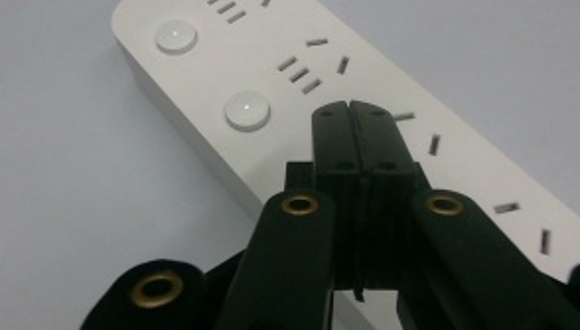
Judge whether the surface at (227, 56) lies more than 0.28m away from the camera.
no

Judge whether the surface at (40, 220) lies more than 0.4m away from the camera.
no

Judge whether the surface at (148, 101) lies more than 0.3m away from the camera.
no

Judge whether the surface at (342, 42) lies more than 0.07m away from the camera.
yes

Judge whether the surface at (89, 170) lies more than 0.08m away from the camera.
yes

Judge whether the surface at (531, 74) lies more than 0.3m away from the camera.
no

